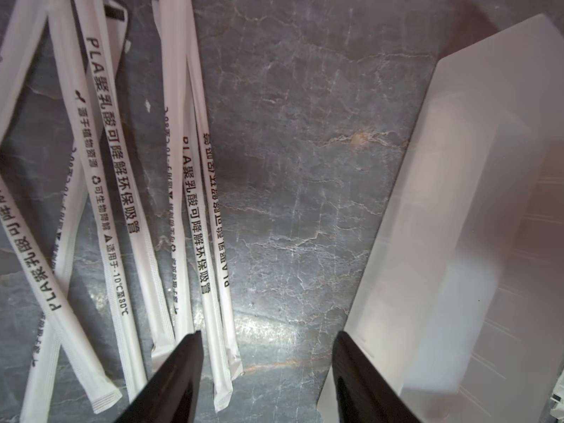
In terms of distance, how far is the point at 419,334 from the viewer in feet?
0.487

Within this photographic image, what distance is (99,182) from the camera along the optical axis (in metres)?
0.115

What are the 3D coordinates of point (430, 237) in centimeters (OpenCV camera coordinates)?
(9.5, 1.6, 16.0)

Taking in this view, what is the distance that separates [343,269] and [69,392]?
0.629ft

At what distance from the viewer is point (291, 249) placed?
0.566 ft

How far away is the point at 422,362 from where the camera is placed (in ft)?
0.782

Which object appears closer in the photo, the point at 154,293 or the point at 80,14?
the point at 80,14

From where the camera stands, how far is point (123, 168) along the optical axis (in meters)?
0.119

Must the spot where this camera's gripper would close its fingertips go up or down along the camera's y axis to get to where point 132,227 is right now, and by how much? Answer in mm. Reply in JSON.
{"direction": "up", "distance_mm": 41}

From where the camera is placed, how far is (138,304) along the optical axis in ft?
0.455

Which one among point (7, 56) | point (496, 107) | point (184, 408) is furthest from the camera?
point (496, 107)

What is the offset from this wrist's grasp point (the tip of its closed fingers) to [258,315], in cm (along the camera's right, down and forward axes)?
(-1.1, 2.0, 7.5)

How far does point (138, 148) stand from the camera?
0.423 ft

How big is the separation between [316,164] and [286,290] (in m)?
0.088

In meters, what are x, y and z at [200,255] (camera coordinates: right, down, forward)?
(-0.052, 0.026, 0.147)

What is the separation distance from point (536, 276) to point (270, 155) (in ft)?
0.899

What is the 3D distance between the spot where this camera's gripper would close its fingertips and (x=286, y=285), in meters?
0.080

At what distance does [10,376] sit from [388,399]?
18.9 centimetres

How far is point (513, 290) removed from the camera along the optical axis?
0.250 m

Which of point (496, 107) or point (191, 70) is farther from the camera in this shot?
point (496, 107)

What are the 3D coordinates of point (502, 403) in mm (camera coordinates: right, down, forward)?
(201, 165, 233)

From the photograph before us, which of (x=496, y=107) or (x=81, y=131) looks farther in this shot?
(x=496, y=107)

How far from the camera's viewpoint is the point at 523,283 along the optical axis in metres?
0.245

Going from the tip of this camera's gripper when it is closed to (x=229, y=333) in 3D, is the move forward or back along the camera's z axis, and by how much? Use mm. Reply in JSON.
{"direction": "forward", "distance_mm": 64}

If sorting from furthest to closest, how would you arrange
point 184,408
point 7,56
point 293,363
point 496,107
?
point 293,363, point 496,107, point 7,56, point 184,408

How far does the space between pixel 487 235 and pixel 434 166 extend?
13.0 cm

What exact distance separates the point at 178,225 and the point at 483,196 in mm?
269
